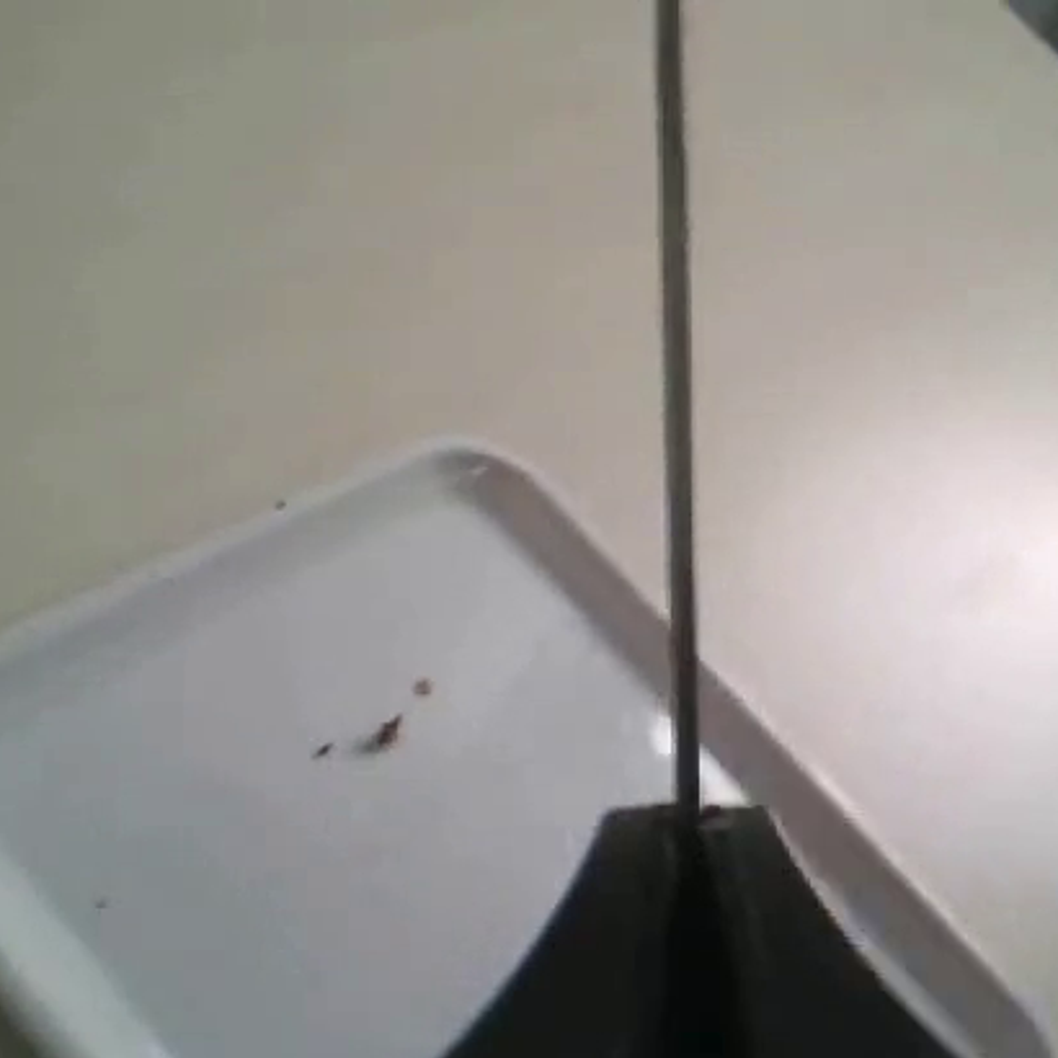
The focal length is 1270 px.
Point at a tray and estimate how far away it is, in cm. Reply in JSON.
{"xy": [241, 922], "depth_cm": 27.6}
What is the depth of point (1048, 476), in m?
0.53
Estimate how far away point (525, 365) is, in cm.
42.0
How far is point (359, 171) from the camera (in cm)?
43.7
